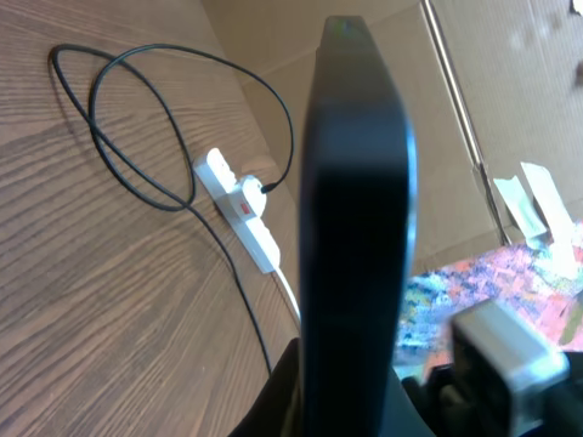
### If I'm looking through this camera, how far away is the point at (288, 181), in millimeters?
955 mm.

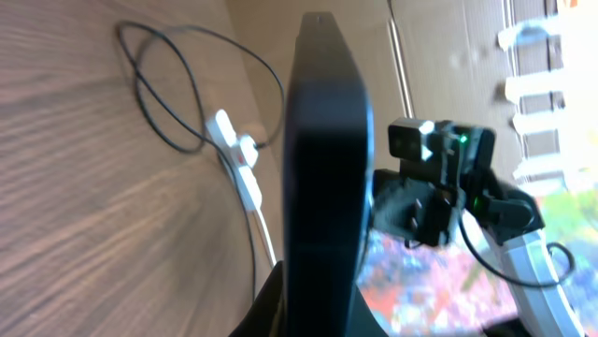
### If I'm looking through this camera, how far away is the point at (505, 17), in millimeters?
825 mm.

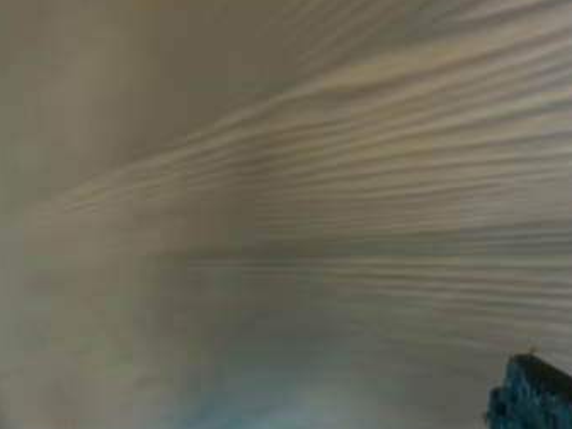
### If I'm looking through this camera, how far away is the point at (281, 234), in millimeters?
292 mm.

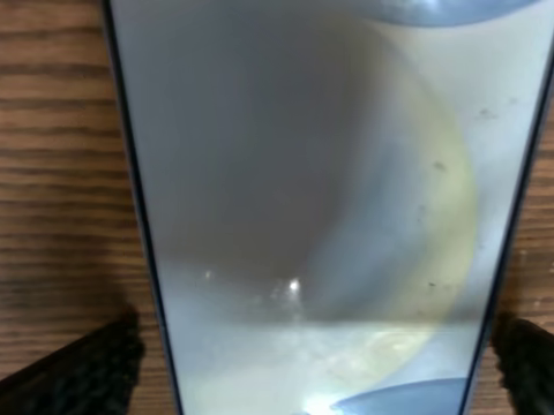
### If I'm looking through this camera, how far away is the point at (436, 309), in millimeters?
84 mm.

